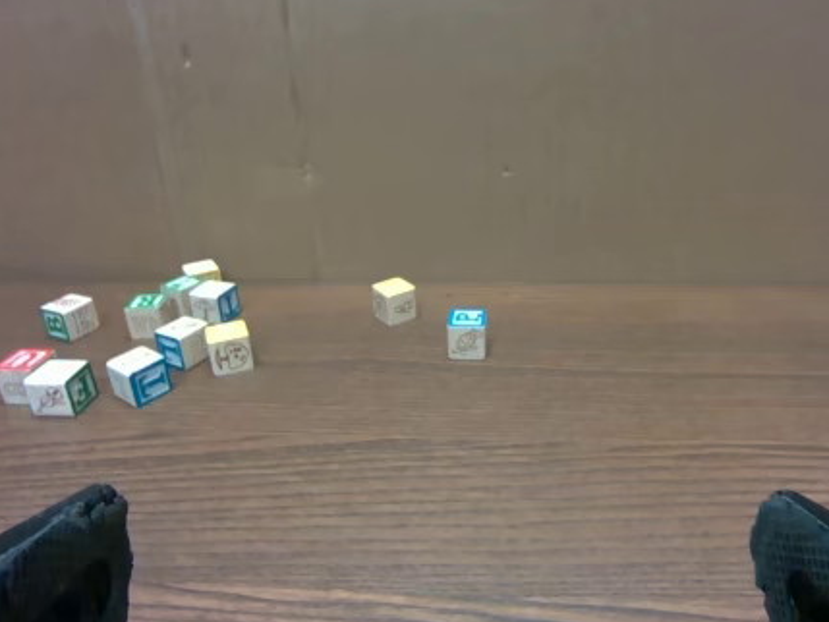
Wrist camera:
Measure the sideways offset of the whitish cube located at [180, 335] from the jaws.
0.217 m left
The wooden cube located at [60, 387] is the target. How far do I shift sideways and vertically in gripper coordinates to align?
0.279 m left, then 0.171 m down
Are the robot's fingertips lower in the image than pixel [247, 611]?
no
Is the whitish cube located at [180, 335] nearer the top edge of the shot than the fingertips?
yes
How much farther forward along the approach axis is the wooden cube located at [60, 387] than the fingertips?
0.294 m
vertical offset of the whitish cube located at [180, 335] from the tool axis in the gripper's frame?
0.162 m down
